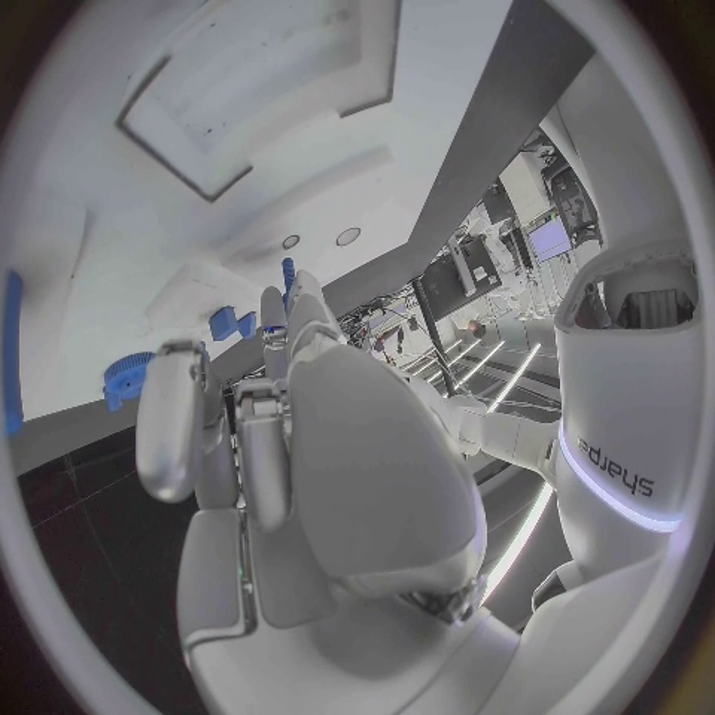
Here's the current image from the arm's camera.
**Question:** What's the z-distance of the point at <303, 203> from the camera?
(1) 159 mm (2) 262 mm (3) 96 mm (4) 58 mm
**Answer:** 3

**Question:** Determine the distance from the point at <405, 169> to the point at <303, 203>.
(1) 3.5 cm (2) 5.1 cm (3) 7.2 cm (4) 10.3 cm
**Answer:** 3

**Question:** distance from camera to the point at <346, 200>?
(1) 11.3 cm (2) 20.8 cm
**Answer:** 1

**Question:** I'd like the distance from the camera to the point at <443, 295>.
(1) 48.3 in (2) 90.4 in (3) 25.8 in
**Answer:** 1

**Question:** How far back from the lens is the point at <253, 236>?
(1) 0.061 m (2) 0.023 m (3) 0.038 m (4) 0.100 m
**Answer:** 4

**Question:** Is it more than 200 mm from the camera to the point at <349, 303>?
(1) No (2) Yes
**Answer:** 2

